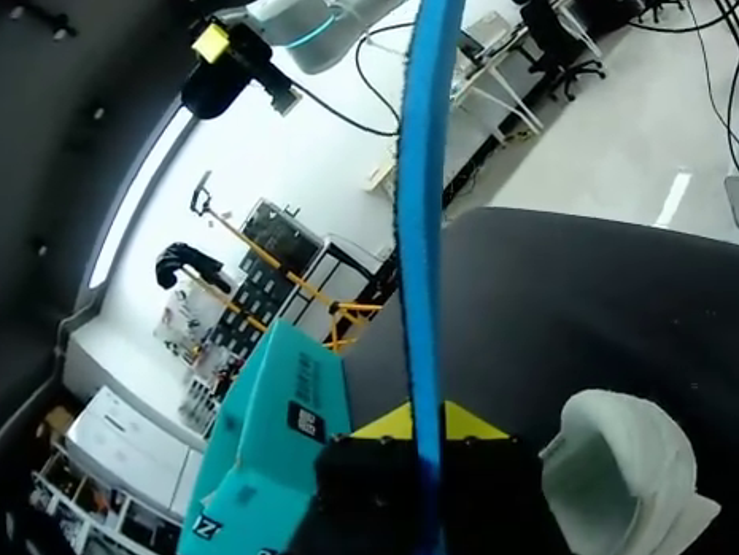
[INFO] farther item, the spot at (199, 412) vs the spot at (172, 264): the spot at (199, 412)
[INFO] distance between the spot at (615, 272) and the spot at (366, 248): 2.98 meters
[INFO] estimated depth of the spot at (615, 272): 0.23 meters
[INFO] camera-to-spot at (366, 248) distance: 3.19 meters
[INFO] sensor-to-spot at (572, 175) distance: 1.70 meters
